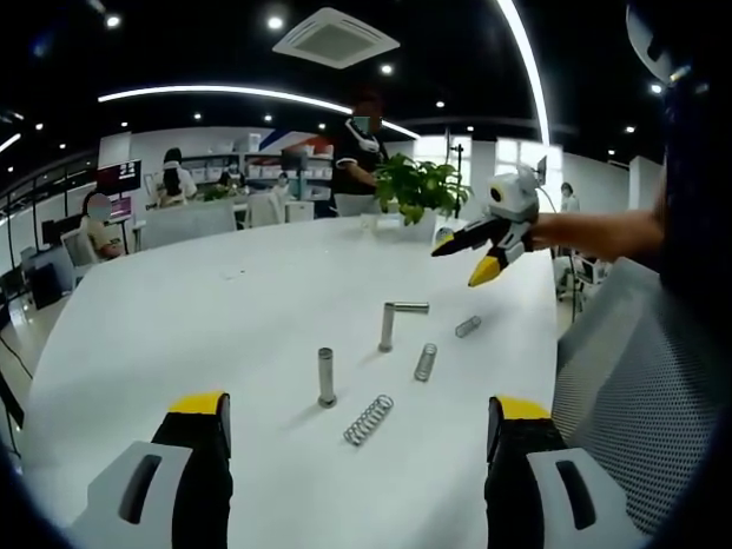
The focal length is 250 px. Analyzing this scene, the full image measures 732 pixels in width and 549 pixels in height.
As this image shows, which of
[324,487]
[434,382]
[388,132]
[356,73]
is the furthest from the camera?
[388,132]

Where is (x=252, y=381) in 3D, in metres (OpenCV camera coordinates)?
(-0.113, 0.105, 0.213)

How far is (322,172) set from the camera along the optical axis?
454.1 cm

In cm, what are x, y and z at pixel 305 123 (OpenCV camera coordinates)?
(-119.4, -302.8, 421.2)

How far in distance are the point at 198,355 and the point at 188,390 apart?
0.060 meters

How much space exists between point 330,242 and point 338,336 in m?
0.547

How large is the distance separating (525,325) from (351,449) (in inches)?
13.03

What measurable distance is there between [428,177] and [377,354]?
69.1cm

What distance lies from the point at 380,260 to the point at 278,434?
0.512 metres

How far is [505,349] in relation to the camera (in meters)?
0.284

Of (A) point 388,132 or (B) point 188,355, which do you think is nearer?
(B) point 188,355

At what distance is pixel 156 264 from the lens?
534 millimetres

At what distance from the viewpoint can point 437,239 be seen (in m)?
0.927

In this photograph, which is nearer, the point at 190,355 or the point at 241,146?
the point at 190,355

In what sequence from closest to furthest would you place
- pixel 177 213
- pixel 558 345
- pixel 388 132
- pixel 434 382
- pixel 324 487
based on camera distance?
1. pixel 324 487
2. pixel 434 382
3. pixel 558 345
4. pixel 177 213
5. pixel 388 132

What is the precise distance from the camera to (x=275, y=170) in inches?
162.63

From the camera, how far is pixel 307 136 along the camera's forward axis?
4324 millimetres

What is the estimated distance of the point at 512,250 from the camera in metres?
0.282

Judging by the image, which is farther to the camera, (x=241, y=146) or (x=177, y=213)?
(x=241, y=146)

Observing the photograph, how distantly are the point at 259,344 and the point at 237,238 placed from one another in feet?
2.305

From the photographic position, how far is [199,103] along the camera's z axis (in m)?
2.778

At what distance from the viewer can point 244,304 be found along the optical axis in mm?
365

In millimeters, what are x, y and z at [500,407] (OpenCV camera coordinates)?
(57, 55, 83)
